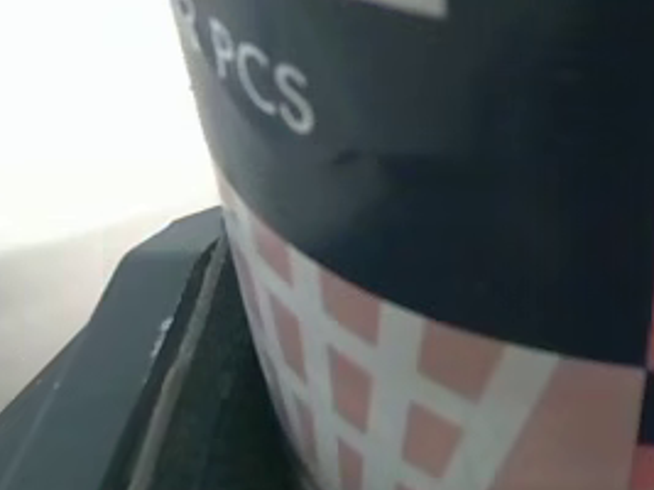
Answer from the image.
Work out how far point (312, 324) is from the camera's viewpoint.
Approx. 0.059 meters.
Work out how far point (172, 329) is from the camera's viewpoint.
Approx. 0.067 meters.
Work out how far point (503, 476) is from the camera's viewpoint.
Approx. 0.056 meters.
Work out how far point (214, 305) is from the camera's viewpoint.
Approx. 0.070 meters.
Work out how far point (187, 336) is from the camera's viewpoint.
Approx. 0.068 meters.
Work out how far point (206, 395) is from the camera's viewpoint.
Approx. 0.065 meters.
